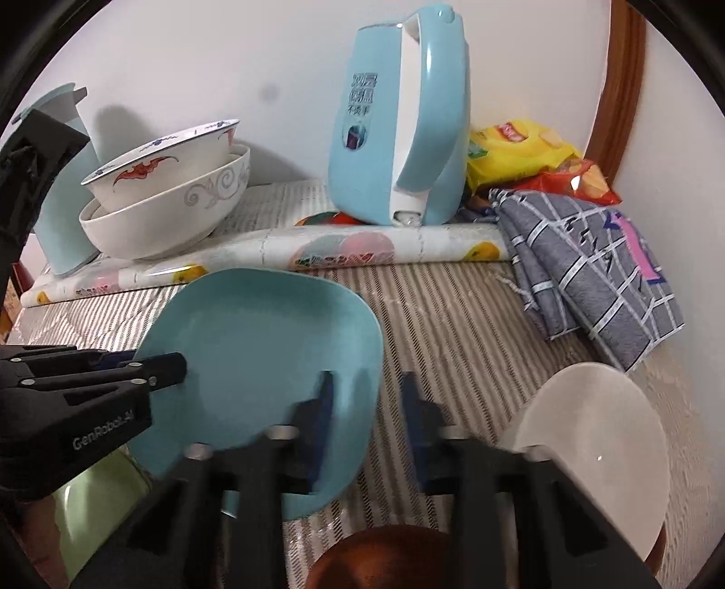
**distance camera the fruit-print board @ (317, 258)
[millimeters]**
205 millimetres

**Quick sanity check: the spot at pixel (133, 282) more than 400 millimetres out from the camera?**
No

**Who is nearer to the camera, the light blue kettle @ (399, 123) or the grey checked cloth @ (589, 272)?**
The grey checked cloth

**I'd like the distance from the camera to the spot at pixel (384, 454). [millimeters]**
133 millimetres

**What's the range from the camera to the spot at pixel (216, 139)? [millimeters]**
178 millimetres

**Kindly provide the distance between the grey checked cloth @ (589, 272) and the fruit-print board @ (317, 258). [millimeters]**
206 millimetres

